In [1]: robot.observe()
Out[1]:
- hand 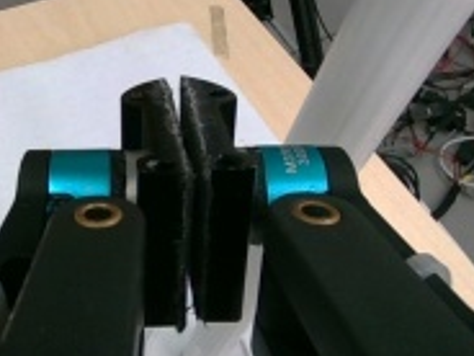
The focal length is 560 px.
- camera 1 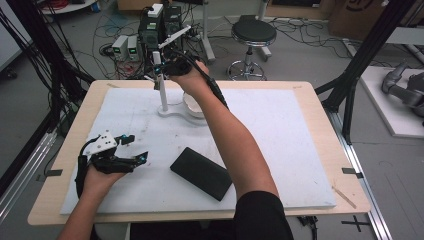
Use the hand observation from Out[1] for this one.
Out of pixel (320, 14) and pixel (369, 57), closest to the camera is pixel (369, 57).
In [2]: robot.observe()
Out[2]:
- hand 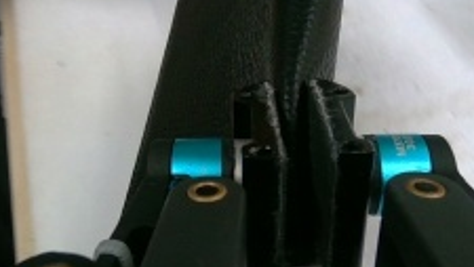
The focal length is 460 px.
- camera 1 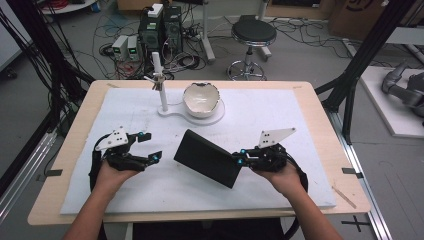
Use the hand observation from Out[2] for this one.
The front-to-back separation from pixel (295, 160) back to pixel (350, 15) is 18.8 cm.
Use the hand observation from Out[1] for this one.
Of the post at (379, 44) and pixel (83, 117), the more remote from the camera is pixel (83, 117).
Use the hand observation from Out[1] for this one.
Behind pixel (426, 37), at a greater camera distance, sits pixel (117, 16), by 36.5 cm.
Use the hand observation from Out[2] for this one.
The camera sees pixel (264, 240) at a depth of 9.1 cm.
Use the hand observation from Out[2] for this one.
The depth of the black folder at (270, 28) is 13.5 cm.
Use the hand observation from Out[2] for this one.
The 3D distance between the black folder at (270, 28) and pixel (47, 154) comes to 16.9 cm.
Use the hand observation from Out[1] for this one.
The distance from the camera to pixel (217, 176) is 8.7 cm.
